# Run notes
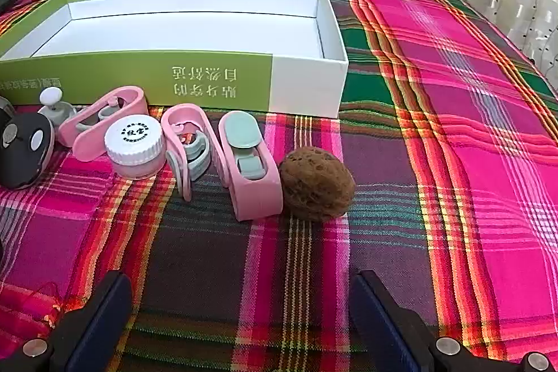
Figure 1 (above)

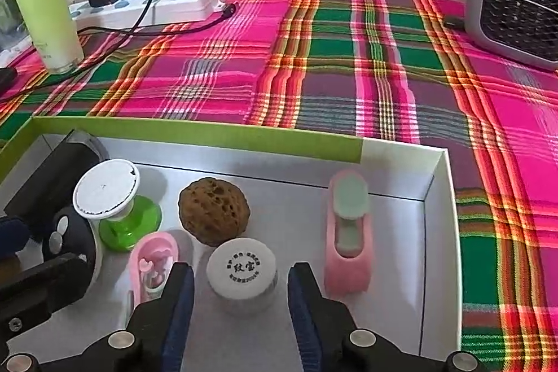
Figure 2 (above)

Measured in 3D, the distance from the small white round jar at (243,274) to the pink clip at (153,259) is 39 mm.
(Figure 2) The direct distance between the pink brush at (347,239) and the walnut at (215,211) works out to 54 mm.
